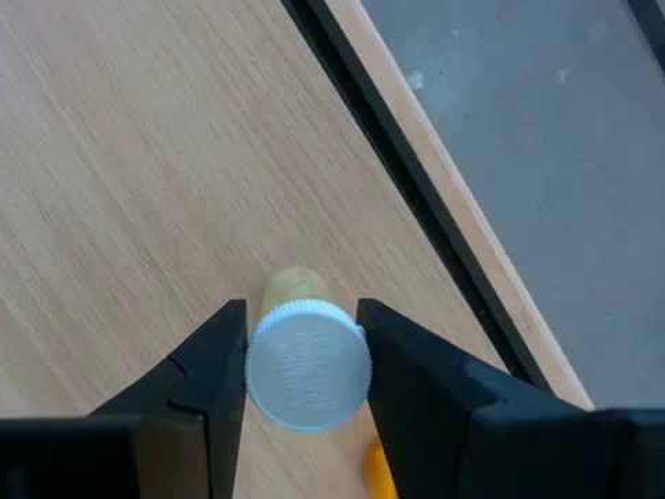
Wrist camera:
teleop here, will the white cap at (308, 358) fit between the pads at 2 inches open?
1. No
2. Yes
2
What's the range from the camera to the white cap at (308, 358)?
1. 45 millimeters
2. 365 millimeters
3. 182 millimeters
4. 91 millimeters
4
